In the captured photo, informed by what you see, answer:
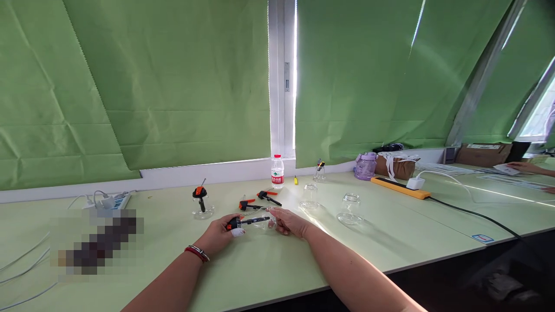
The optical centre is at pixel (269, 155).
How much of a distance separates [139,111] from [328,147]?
3.191 ft

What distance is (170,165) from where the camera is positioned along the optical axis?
704 mm

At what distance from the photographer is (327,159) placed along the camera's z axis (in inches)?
34.31

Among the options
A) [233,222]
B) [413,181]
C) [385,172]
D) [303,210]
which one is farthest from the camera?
[385,172]

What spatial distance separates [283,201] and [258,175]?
0.651 ft

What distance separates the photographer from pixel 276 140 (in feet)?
2.811

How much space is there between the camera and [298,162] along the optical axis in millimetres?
841

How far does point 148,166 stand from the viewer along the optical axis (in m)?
0.692

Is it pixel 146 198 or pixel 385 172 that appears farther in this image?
pixel 385 172

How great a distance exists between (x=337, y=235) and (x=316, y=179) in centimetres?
42.8

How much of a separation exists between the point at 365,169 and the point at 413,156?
0.270m

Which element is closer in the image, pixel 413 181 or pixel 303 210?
pixel 303 210

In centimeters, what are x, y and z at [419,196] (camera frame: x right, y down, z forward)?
(61.8, 22.2, 57.2)

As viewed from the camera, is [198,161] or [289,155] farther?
[289,155]

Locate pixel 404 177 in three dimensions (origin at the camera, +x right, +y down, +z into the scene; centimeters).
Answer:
(76.3, 16.3, 78.5)

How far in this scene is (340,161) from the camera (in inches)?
35.36

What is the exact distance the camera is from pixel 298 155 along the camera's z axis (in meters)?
0.833

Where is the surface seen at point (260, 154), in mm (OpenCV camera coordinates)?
(-49, -12, 766)

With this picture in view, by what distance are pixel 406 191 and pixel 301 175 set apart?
1.555 ft

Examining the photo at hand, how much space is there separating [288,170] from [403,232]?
1.822 feet

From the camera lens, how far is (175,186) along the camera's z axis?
2.482ft

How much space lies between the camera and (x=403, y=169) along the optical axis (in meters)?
0.777

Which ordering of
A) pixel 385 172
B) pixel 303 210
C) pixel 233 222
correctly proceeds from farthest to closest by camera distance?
pixel 385 172 > pixel 303 210 > pixel 233 222
